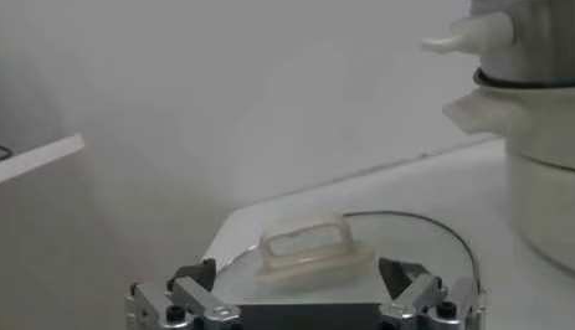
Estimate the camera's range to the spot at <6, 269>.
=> 84.7 cm
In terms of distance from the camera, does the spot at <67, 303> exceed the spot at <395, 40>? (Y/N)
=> Y
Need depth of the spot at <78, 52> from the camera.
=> 67.8 cm
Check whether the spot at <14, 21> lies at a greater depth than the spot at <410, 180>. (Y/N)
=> Y
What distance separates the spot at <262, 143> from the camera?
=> 67.7 cm
